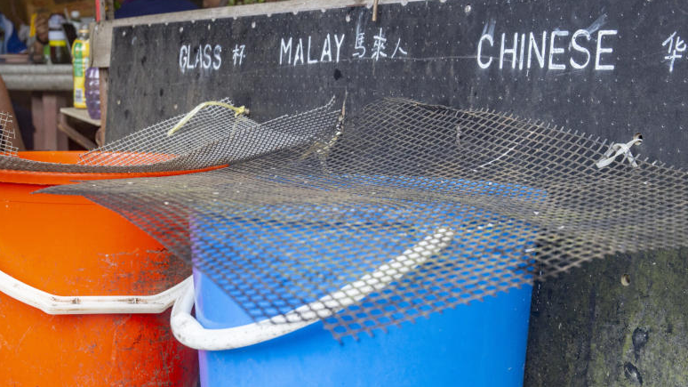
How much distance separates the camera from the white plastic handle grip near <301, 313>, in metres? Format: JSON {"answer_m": 1.121}
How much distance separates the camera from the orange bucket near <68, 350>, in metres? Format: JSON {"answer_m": 1.451}
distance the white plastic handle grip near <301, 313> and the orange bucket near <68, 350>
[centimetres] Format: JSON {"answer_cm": 44.5}
